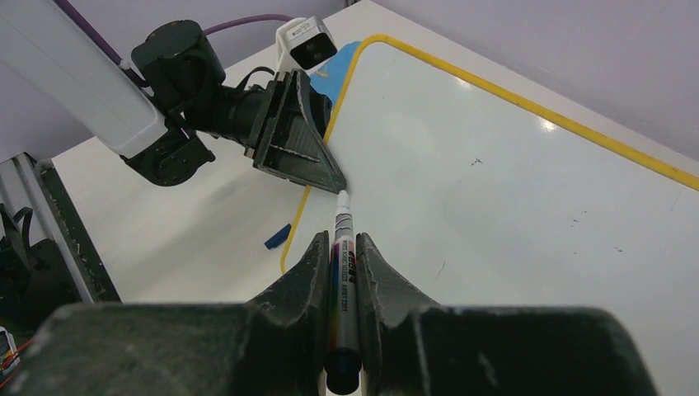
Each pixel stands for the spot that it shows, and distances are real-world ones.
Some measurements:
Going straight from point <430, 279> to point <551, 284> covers 8.8 cm.
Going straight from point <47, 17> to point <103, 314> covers 30.7 cm.
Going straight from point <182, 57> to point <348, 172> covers 17.4 cm.
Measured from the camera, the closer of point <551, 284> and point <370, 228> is point <551, 284>.
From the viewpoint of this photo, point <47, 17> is 24.1 cm away.
